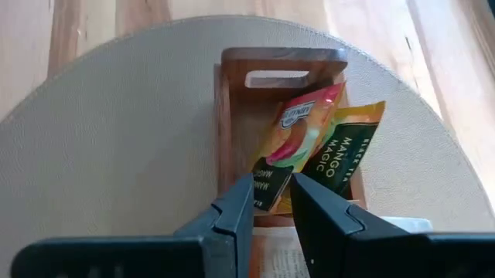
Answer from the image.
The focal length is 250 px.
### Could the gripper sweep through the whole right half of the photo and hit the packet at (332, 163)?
yes

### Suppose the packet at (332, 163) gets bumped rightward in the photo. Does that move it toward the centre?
no

